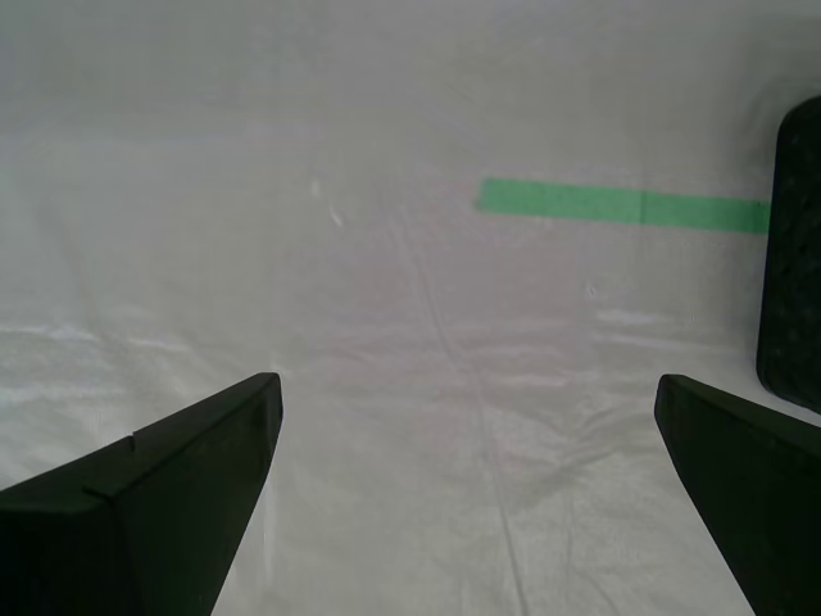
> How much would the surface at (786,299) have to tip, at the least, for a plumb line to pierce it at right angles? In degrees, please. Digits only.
83
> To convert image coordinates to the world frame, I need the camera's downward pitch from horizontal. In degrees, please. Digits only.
85
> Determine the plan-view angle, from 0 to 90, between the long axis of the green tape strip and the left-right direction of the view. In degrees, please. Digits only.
3
